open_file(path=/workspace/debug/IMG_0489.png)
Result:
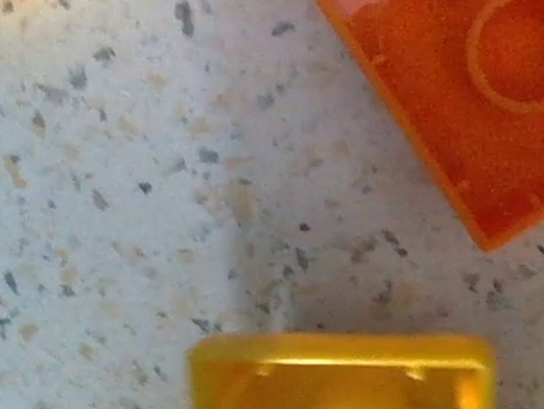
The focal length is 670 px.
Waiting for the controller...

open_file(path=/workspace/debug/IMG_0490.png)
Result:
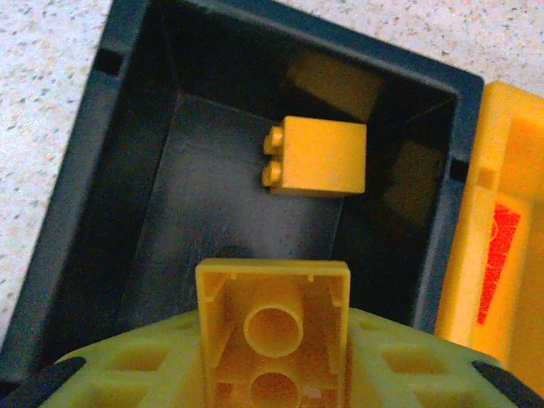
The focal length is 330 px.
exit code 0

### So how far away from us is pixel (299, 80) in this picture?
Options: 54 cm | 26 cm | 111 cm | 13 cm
13 cm

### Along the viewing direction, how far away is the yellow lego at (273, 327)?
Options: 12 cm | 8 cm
8 cm

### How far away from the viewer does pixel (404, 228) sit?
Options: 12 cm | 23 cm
12 cm

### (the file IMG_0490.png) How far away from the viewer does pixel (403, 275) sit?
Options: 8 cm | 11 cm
11 cm

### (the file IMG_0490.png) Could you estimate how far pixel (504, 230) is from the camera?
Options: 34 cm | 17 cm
17 cm

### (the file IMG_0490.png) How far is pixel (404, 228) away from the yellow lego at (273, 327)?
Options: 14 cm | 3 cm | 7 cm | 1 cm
7 cm

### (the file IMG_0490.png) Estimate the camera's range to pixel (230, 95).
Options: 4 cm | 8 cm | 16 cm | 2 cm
16 cm

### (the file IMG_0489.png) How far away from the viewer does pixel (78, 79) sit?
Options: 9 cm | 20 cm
9 cm

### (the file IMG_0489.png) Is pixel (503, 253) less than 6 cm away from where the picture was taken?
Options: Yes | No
No

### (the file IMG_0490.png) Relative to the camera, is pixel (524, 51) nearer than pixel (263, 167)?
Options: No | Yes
No

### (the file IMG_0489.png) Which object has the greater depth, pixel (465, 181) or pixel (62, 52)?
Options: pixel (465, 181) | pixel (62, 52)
pixel (62, 52)

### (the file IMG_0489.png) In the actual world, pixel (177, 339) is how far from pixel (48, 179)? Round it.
3 cm

